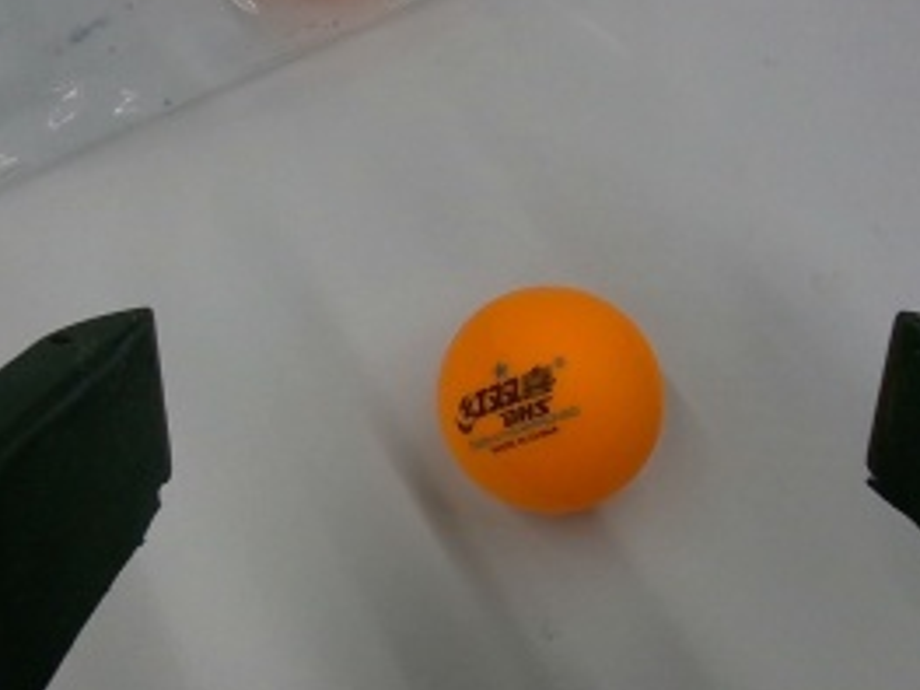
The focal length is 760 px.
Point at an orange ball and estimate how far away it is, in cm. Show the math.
Position in the image: (550, 373)
Endpoints: (471, 319), (629, 478)
Size in the image = √((629 − 471)² + (478 − 319)²) = 224 px
Actual size ≈ 3.7 cm
Depth = focal length × actual size / size in the image = 760 × 3.7 / 224 = 12.6 cm
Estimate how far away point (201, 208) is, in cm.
17.4
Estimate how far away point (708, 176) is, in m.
0.18
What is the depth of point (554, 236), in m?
0.17
